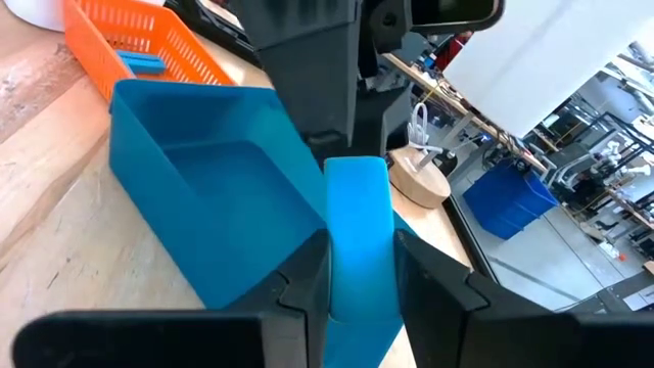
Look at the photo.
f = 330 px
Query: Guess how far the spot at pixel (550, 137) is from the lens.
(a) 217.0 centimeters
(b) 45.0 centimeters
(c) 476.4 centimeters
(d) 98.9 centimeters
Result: c
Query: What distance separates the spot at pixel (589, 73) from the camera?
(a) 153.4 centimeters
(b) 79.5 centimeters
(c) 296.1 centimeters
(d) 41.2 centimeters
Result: d
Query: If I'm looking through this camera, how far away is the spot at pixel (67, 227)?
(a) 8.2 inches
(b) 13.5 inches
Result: a
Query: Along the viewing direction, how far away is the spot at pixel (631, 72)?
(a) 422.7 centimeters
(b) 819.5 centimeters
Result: a
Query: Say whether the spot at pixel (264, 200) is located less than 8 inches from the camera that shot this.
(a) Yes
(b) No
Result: b
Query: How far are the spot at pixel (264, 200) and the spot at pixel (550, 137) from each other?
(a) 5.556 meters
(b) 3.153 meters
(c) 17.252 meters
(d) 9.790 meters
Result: a
